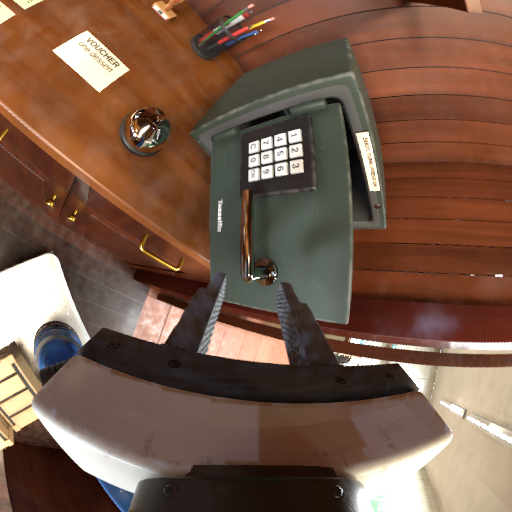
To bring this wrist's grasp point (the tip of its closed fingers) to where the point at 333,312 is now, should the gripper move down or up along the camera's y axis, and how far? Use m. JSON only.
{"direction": "down", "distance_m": 0.037}

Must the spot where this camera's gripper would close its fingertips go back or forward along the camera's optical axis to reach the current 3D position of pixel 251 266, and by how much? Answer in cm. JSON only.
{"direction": "forward", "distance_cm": 5.7}

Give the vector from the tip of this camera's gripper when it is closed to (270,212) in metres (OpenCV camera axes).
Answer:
(0.024, -0.091, 0.090)

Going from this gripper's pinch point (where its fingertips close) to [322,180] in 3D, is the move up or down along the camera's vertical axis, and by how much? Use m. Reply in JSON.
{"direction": "up", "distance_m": 0.124}

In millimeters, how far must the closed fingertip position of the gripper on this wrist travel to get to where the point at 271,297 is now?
103

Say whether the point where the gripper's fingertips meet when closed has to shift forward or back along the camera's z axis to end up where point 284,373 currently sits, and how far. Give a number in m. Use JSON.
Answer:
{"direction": "back", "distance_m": 0.138}

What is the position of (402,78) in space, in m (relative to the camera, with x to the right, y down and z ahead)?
(0.367, -0.445, 0.329)

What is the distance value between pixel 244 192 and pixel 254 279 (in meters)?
0.108

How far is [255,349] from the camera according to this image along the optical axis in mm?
2122

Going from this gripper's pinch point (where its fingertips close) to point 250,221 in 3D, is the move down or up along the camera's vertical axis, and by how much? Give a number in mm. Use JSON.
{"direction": "up", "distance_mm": 73}

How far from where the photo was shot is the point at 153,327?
3.987 feet

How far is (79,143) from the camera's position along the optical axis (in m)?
0.200

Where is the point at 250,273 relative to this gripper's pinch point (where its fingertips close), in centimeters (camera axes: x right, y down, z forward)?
(-0.3, -1.0, 5.7)

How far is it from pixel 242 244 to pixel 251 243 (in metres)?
0.011

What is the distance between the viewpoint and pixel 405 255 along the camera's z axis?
0.457m

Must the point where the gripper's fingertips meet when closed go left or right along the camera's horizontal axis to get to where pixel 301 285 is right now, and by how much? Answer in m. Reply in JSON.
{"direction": "right", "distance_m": 0.062}

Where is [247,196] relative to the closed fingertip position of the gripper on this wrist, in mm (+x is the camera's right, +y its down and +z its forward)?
(-6, -104, 53)

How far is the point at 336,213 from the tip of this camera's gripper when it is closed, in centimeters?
13.3

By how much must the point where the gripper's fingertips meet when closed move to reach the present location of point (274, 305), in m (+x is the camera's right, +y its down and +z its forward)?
(0.030, 0.038, 0.094)

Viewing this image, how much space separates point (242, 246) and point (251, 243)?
0.011 meters
